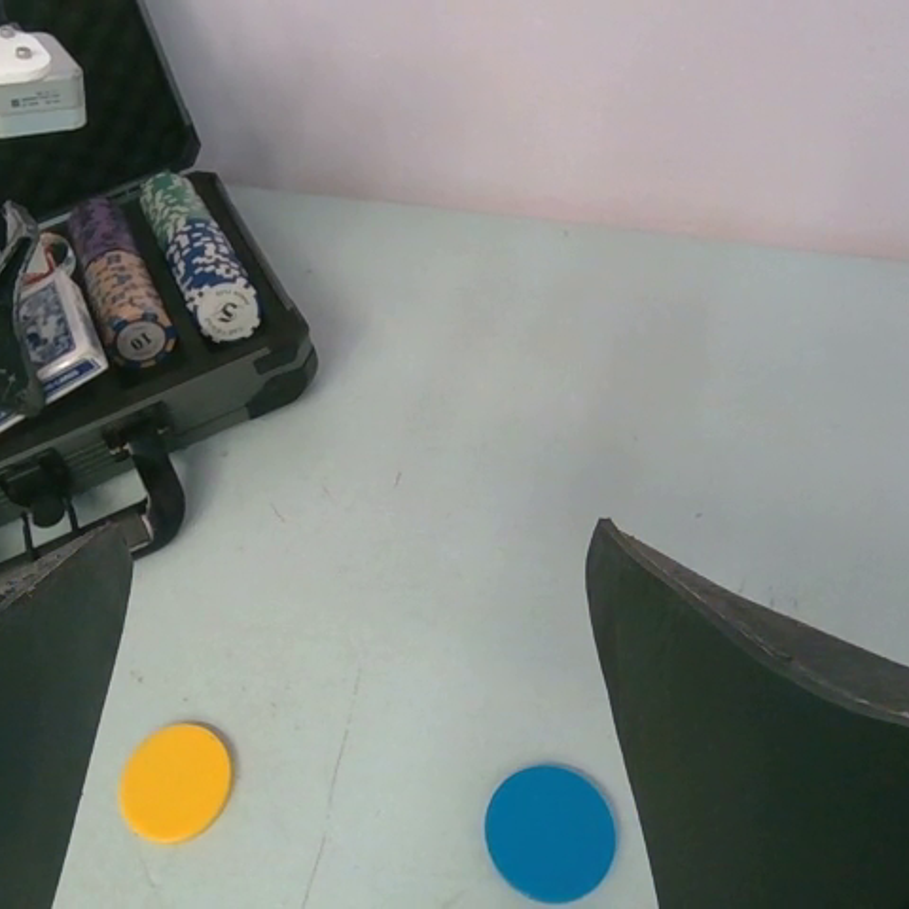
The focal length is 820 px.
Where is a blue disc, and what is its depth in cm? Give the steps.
Pixel: (548, 819)
Edges: (485, 834), (616, 834)
Size in pixels = 616 - 485 = 131 px
Actual size ≈ 5.0 cm
Distance from the camera = focal length × actual size / size in pixels = 820 × 5.0 / 131 = 31.3 cm
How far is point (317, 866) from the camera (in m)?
0.326
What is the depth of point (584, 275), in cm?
52.1
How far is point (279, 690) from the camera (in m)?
0.377
